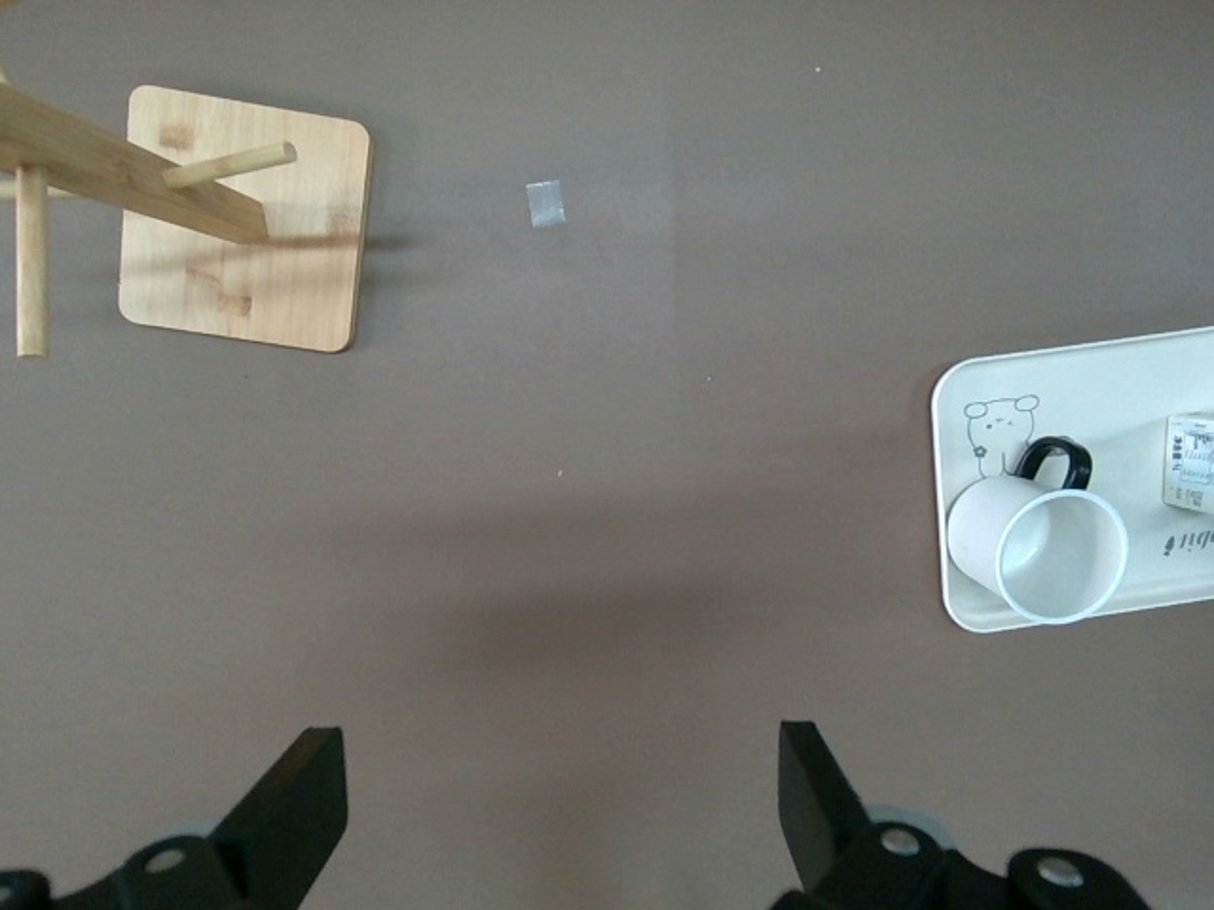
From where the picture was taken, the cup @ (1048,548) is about 57.8 cm away.
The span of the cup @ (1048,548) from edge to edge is 9.6 cm.
